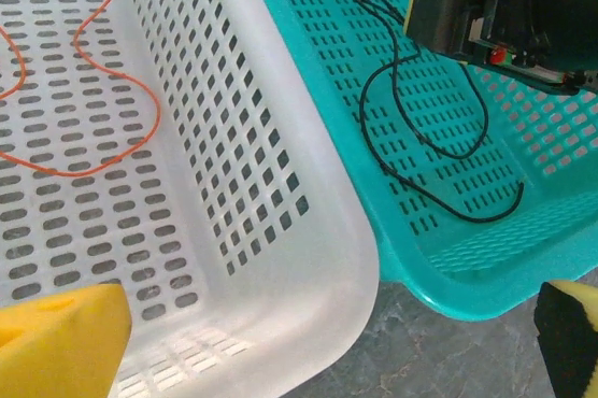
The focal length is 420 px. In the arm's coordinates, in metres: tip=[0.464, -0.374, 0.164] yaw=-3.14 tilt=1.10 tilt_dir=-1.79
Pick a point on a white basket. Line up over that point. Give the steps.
White basket: at (308, 243)
Where the gripper would land: (277, 336)
Gap right in the picture ≈ 0.014 m
Gap up in the picture ≈ 0.036 m
Picture right, in the arm's axes = (cos(yaw), sin(yaw)) = (cos(-3.14), sin(-3.14)) = (-1.000, -0.002)
Picture up, in the arm's axes = (-sin(yaw), cos(yaw)) = (0.002, -1.000)
Move = gap right × picture right + gap up × picture up = 0.014 × (-1.000, -0.002) + 0.036 × (0.002, -1.000) = (-0.014, -0.036) m
Goal = tip + move = (0.464, -0.374) + (-0.014, -0.036) = (0.450, -0.410) m
Length of the move = √((-0.014)² + (-0.036)²) = 0.039 m
Lined up before the move (within 0.02 m)? 0.039 ≥ 0.02, so no
